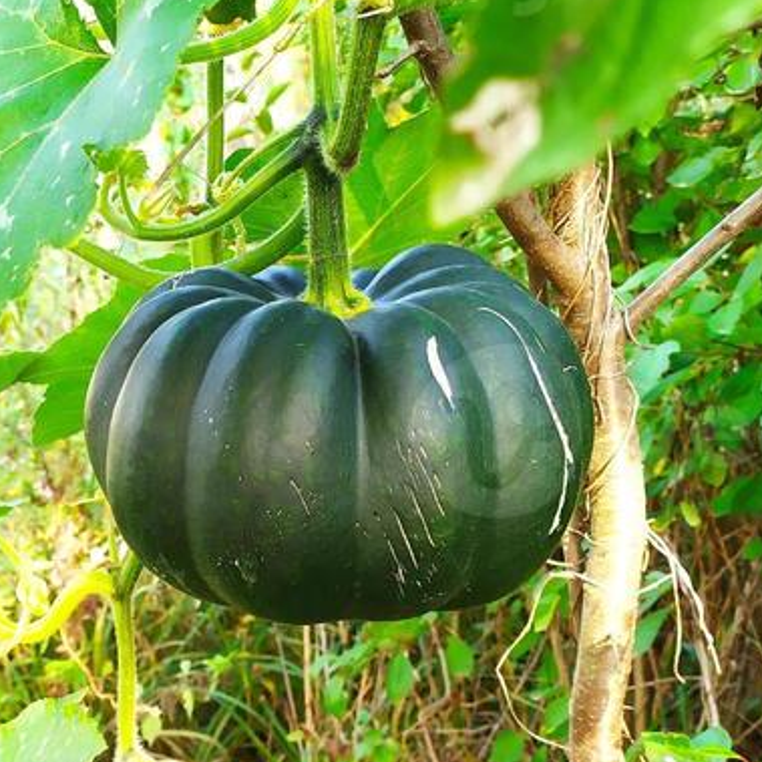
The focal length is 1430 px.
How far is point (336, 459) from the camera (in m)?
0.58
